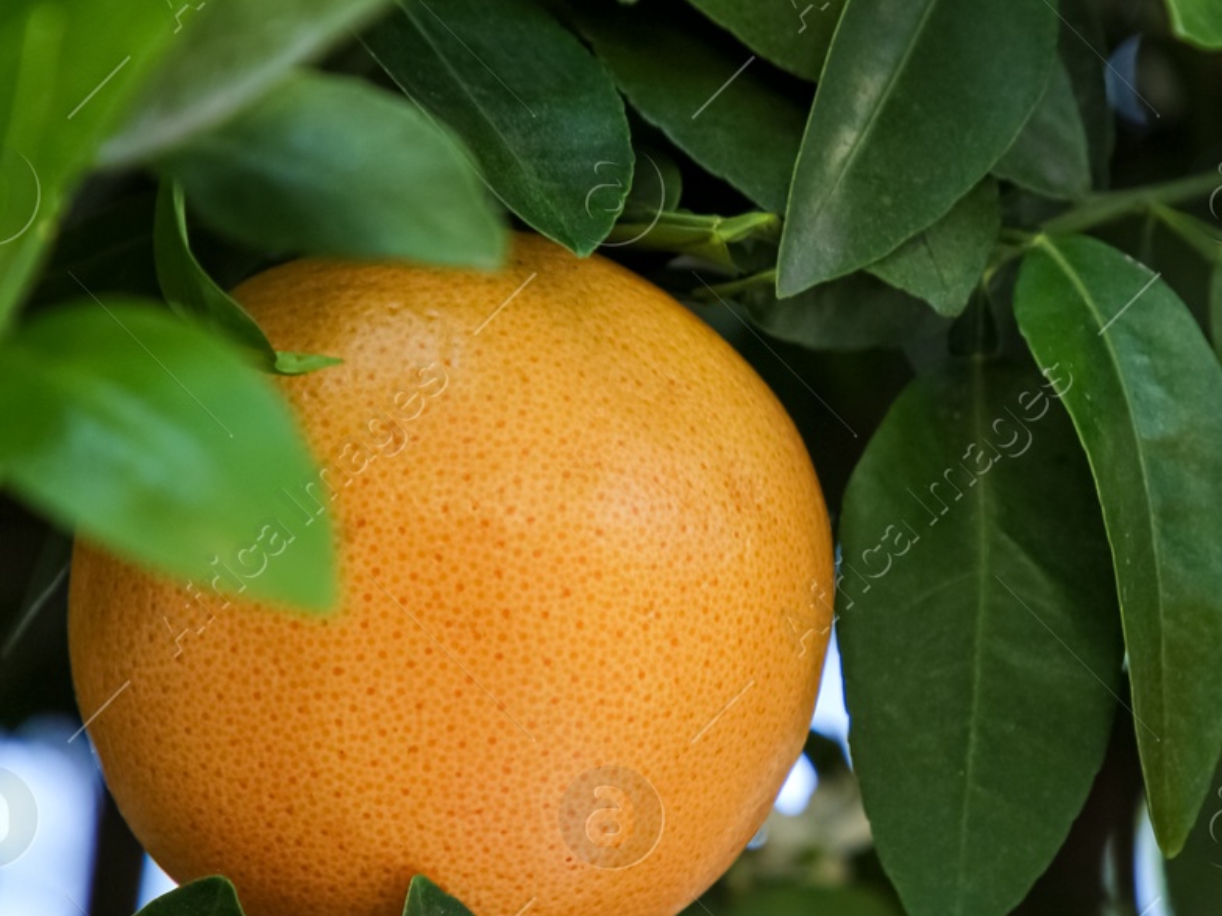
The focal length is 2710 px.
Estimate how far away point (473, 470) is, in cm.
36.2
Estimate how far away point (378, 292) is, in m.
0.374
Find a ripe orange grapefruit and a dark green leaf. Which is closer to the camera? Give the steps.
Ripe orange grapefruit: pixel (481, 615), depth: about 36.0 cm
Dark green leaf: pixel (1157, 501), depth: about 40.0 cm
Comparison: 36.0 < 40.0
Closer to the camera: ripe orange grapefruit
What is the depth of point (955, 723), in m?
0.416
